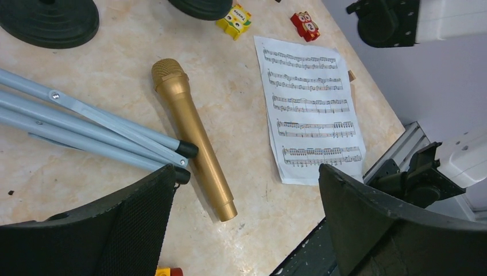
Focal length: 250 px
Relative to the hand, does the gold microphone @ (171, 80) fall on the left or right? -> left
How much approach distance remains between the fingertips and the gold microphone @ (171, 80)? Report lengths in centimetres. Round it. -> 19 centimetres
